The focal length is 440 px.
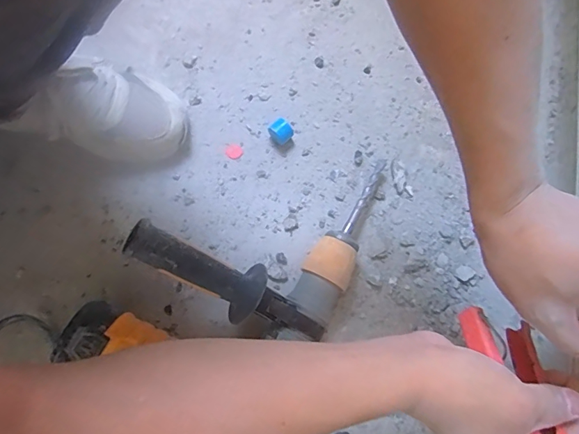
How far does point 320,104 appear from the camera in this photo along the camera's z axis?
22.46 inches

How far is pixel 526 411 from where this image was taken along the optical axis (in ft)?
0.880

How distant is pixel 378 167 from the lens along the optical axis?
0.529 metres

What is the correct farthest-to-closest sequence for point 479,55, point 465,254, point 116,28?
point 116,28 > point 465,254 > point 479,55

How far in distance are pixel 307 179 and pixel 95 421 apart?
0.370m

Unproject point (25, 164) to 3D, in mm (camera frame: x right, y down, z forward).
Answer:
(-333, -66, 549)

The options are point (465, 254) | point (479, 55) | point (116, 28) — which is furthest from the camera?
point (116, 28)

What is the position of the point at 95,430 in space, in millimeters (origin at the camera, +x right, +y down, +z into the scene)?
(-103, 113, 231)

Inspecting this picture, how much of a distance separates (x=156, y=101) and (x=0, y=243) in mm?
259

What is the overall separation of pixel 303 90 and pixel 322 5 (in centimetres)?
13.1

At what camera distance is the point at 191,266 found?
406mm

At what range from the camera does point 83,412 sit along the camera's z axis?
235 mm

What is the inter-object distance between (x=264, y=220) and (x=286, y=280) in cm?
7.9

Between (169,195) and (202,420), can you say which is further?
(169,195)

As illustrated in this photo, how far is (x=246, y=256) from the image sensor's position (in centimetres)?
52.1

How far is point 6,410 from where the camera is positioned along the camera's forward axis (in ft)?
0.716

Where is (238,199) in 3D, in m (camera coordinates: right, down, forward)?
(-0.063, -0.022, 0.538)

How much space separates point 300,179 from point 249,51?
0.626ft

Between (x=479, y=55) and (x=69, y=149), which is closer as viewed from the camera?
(x=479, y=55)

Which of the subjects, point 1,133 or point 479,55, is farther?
point 1,133

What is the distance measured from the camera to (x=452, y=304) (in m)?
0.503

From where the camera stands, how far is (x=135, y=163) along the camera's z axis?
53.3 centimetres

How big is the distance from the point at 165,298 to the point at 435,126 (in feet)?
1.313
